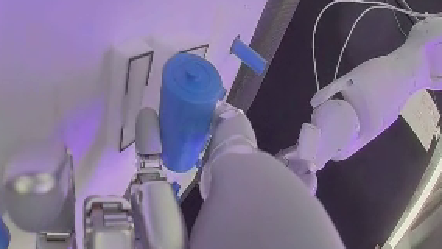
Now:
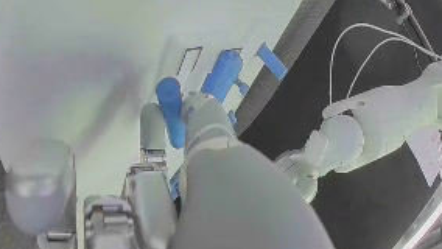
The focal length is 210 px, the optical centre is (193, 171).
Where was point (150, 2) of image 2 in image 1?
[67, 8]
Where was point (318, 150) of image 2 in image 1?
[312, 143]
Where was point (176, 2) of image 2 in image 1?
[107, 1]
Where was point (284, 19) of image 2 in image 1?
[256, 7]
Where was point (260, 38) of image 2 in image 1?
[232, 32]
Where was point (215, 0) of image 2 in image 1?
out of view
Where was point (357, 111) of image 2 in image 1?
[347, 91]
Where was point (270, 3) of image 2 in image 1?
out of view
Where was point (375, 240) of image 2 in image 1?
[381, 217]
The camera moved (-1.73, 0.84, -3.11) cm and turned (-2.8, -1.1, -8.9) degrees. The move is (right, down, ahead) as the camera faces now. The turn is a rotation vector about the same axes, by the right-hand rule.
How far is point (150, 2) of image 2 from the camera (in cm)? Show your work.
In image 1: (67, 8)
Lens distortion: too large to triangulate
Estimated depth ≈ 9.4 cm
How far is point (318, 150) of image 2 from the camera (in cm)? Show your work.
In image 1: (312, 143)
Lens distortion: too large to triangulate
Estimated depth ≈ 33.7 cm
